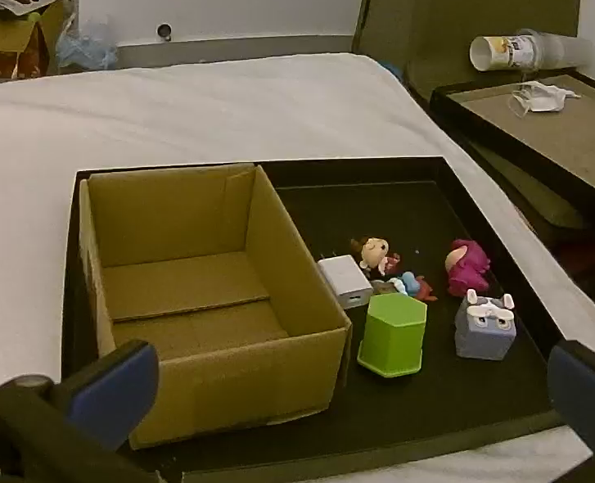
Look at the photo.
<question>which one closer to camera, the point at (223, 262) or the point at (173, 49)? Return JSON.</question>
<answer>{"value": "point at (223, 262)"}</answer>
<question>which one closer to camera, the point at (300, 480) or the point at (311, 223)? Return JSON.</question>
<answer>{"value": "point at (300, 480)"}</answer>
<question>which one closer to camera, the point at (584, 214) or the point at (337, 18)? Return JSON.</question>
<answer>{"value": "point at (584, 214)"}</answer>
